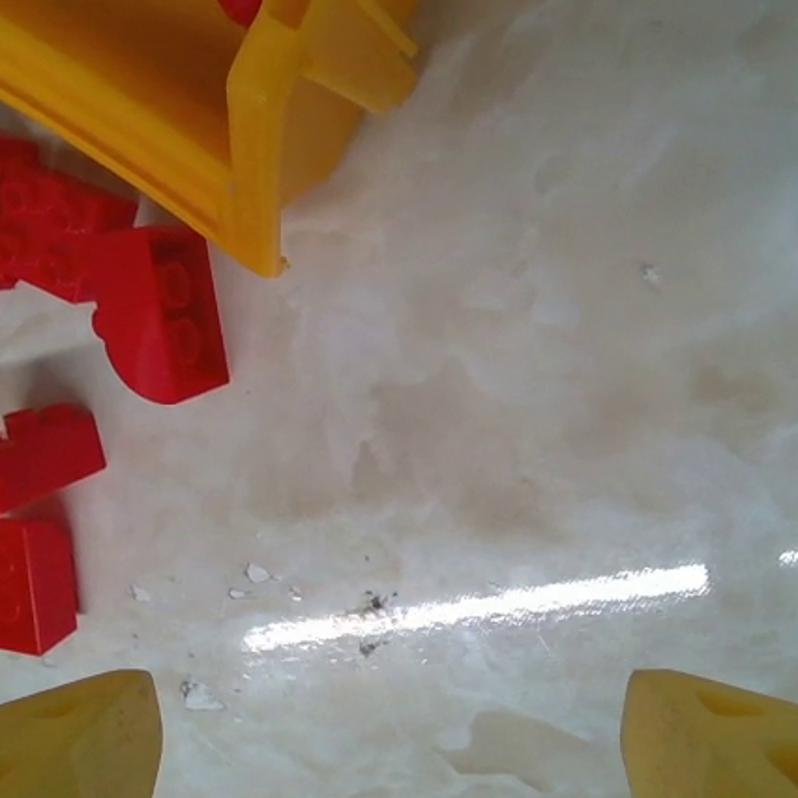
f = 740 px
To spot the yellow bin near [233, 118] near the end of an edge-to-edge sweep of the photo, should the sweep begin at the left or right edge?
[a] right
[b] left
[a]

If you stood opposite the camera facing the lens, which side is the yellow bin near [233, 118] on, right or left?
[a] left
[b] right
[b]

